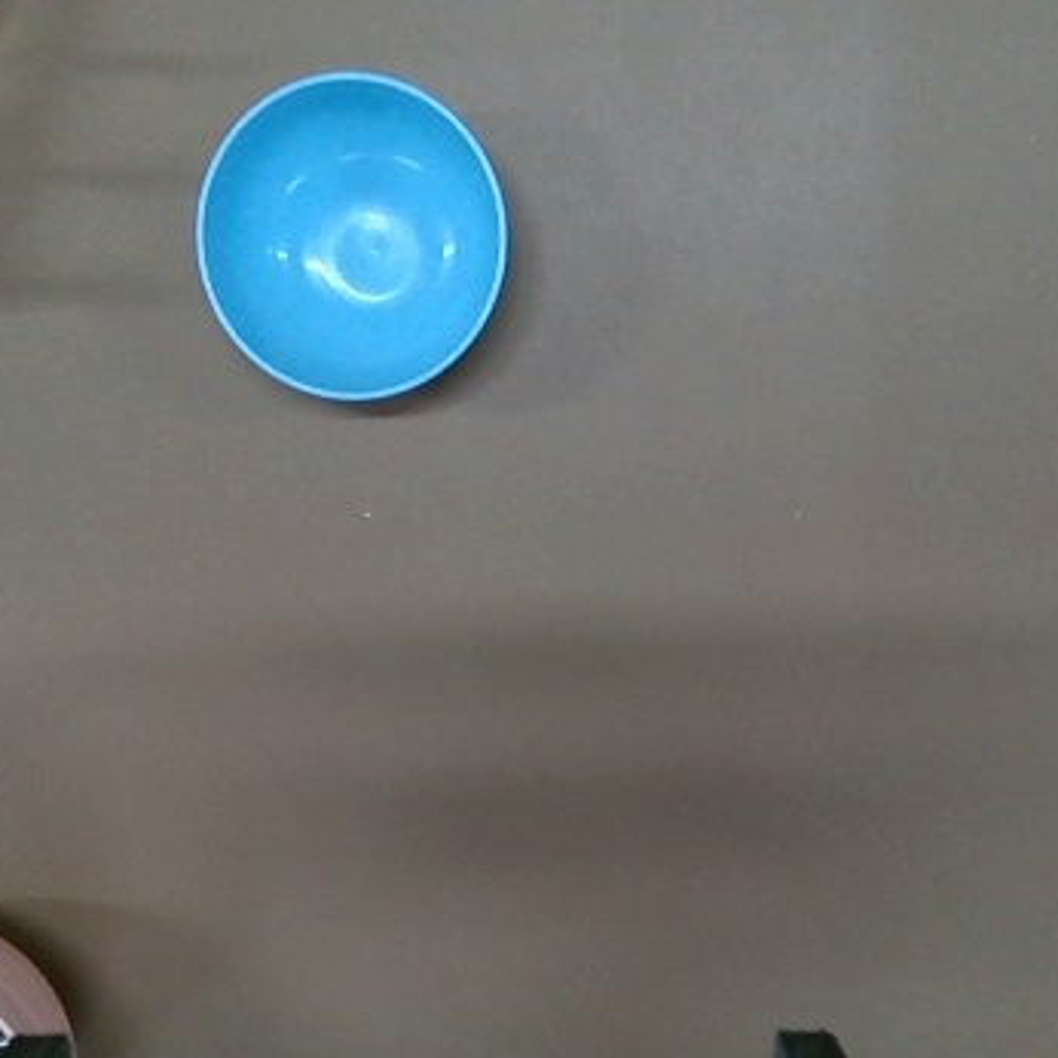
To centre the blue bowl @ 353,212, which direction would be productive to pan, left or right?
left
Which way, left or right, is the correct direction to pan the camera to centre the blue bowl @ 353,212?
left
